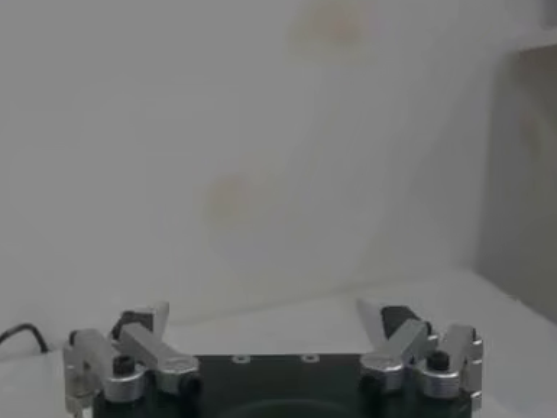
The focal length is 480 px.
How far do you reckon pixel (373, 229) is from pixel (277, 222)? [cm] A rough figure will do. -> 12 cm
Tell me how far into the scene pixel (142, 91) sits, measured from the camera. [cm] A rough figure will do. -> 51 cm
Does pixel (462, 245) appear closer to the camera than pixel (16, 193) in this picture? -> no
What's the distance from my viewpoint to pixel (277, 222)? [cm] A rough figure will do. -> 57 cm
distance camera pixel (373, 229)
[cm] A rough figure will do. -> 59 cm
